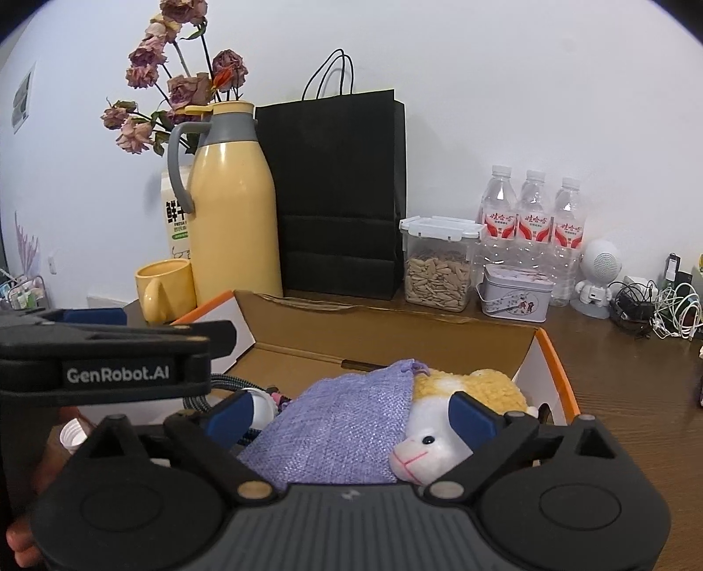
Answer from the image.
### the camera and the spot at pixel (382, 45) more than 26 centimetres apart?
yes

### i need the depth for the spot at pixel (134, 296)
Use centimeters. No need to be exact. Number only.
90

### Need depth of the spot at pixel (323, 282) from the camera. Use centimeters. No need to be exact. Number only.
54

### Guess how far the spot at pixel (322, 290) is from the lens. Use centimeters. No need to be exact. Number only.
55

